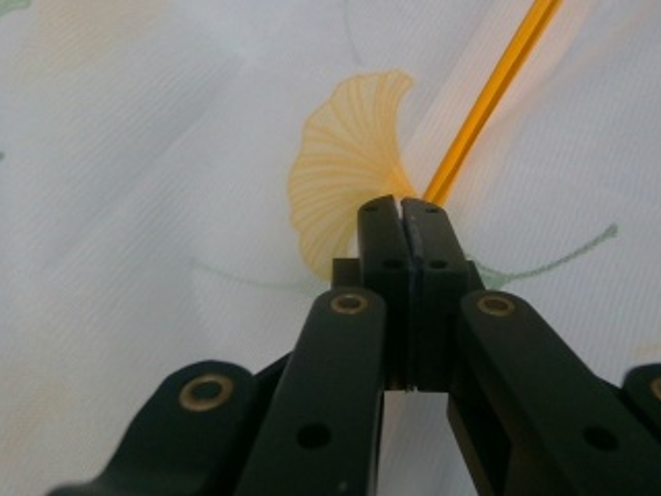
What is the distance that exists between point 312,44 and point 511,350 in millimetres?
110

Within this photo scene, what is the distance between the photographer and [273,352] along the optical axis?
111 mm

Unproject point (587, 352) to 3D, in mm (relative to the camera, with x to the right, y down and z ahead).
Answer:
(63, 26, 104)

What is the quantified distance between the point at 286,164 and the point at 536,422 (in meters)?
0.09

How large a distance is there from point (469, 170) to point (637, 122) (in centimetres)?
5.1

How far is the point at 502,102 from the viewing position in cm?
12.4

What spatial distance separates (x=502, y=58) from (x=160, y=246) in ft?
0.36

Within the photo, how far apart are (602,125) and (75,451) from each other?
160 mm

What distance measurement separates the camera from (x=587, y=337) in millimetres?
105

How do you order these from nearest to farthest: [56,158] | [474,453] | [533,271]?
[474,453] < [533,271] < [56,158]

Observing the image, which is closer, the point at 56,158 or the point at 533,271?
the point at 533,271

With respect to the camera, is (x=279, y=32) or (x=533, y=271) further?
(x=279, y=32)

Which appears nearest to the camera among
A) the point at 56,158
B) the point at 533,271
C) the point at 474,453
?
the point at 474,453

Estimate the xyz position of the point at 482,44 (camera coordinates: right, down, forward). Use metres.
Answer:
(0.046, -0.061, 0.130)

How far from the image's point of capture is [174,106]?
132 mm

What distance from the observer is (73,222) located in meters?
0.12

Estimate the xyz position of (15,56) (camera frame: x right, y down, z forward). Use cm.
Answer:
(-9.4, -5.7, 14.1)

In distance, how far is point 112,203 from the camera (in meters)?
0.12

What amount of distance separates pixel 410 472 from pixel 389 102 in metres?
0.10

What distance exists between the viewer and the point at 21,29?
0.14m

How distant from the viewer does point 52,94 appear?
13.6 centimetres

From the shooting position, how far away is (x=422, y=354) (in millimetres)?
80

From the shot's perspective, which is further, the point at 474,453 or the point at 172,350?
the point at 172,350
